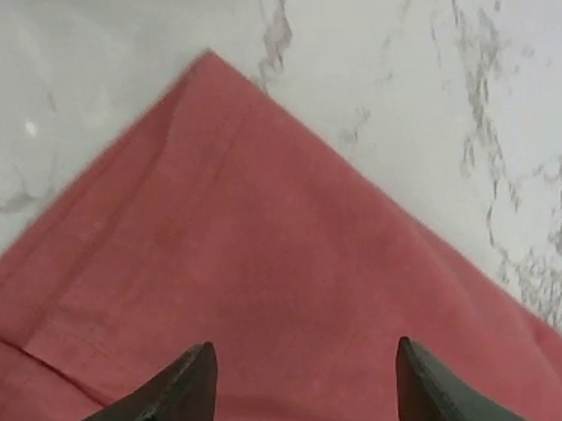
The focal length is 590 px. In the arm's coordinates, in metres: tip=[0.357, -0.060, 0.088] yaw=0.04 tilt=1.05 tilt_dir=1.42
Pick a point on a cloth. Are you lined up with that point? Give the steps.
Cloth: pixel (220, 227)
Where the gripper would land if it went straight down: (244, 363)
Gap right in the picture ≈ -0.010 m
Gap up in the picture ≈ 0.051 m
Picture right, in the arm's axes = (cos(yaw), sin(yaw)) = (cos(0.04), sin(0.04)) = (0.999, 0.040)
Picture up, in the arm's axes = (-sin(yaw), cos(yaw)) = (-0.040, 0.999)
Move = gap right * picture right + gap up * picture up = -0.010 * (0.999, 0.040) + 0.051 * (-0.040, 0.999) = (-0.012, 0.051) m
Target = tip + move = (0.357, -0.060) + (-0.012, 0.051) = (0.345, -0.009) m
Length of the move = sqrt((-0.012)^2 + 0.051^2) = 0.052 m
Lined up (within 0.02 m)? 0.052 >= 0.02, so no
